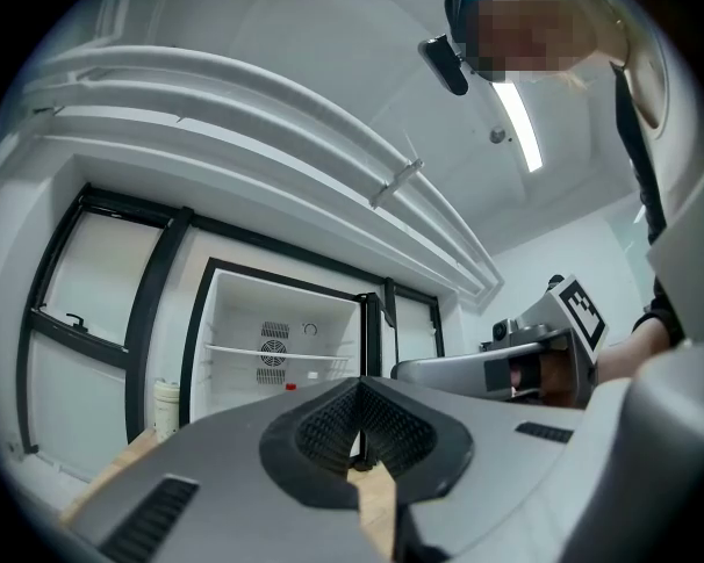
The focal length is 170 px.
camera distance: pixel (281, 314) less than pixel (293, 281)? Return a boolean.

False

Which one's nearer, pixel (230, 203) or pixel (299, 183)?

Pixel (230, 203)

Tell me the distance from the viewpoint to pixel (468, 259). No need to be exact.

172 centimetres

what is distance of pixel (498, 222) to the camera
No need to be exact.

250 centimetres

